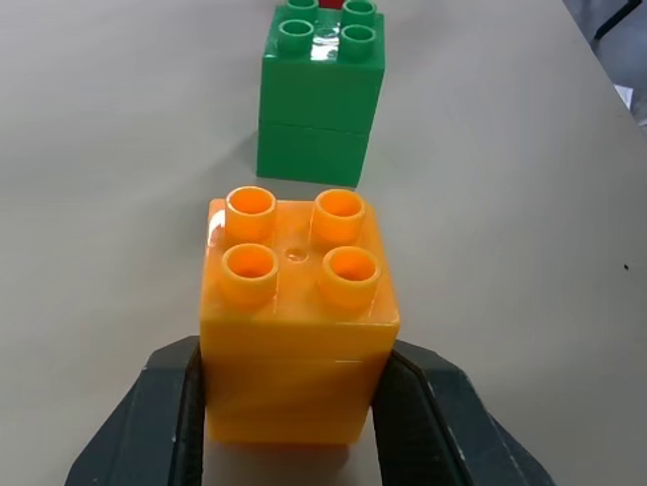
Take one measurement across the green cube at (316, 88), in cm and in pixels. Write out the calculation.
Physical span ≈ 3.5 cm
Endpoints: (261, 82), (378, 96)
Span in the image = √((378 − 261)² + (96 − 82)²) = 118 px
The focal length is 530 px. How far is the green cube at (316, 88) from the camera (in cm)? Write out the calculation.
Distance = focal length × physical span ÷ span in the image = 530 × 3.5 ÷ 118 = 15.7 cm
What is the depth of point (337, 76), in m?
0.15
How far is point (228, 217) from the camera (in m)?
0.10
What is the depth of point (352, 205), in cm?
9.8
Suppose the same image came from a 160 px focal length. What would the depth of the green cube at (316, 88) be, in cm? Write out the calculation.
Distance = focal length × physical span ÷ span in the image = 160 × 3.5 ÷ 118 = 4.7 cm
